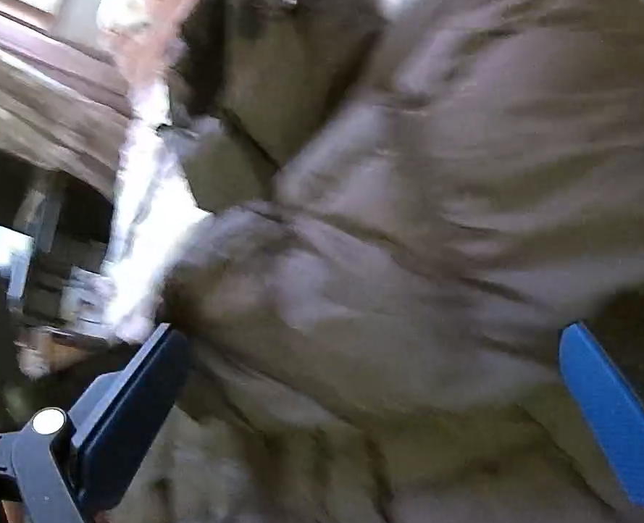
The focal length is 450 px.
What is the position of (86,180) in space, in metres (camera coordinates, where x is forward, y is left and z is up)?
(1.634, 0.974, 0.295)

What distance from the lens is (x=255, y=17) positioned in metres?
0.360

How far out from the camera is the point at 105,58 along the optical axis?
58.82 inches

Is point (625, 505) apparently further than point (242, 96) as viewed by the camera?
No

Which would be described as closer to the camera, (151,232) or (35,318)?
(151,232)

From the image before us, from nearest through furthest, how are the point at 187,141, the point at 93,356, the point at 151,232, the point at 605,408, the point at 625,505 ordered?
the point at 605,408 < the point at 625,505 < the point at 93,356 < the point at 187,141 < the point at 151,232

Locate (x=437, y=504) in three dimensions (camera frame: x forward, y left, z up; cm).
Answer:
(21.6, -5.8, -13.7)

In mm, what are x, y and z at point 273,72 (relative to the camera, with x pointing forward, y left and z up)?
(362, 45, 161)

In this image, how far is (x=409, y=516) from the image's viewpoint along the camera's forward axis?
0.227 m

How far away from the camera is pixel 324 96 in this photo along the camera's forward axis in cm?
37.1

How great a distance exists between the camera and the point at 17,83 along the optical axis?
1328 mm

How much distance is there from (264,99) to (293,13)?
0.270ft

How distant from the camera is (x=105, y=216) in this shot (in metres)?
1.857

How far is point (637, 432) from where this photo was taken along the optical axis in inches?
2.74

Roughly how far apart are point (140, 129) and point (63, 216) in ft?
3.093

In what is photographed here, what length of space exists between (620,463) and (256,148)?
0.377 meters

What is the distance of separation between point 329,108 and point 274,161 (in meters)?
0.069

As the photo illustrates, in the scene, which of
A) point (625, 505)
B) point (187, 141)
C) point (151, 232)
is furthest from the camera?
point (151, 232)

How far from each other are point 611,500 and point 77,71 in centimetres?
187.8

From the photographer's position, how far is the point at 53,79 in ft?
4.563

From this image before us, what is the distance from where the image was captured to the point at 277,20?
1.164 feet

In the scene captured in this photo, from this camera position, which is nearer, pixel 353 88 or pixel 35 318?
pixel 353 88

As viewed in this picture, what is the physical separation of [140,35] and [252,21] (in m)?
0.949
